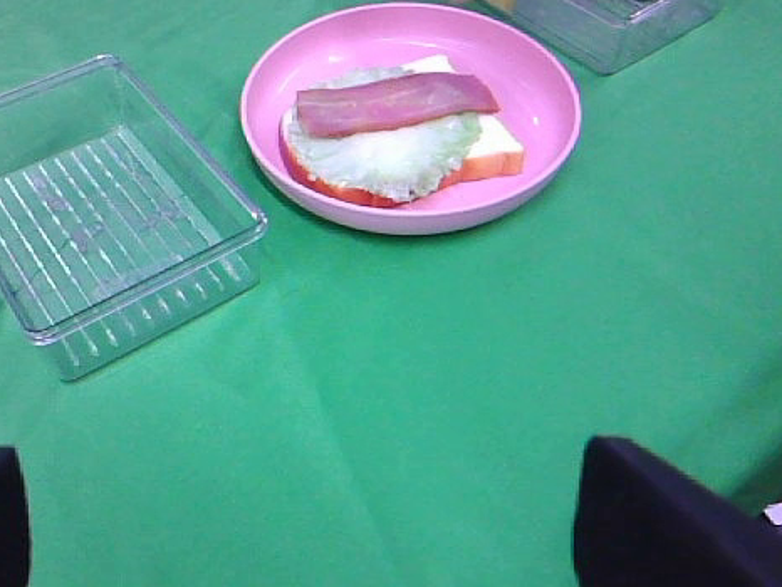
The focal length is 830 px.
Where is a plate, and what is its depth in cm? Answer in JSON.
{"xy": [534, 91], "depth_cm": 54.4}
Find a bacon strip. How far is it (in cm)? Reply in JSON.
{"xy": [411, 99], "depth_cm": 51.5}
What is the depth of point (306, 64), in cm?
57.2
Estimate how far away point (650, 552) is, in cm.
10.0
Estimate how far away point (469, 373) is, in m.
0.42
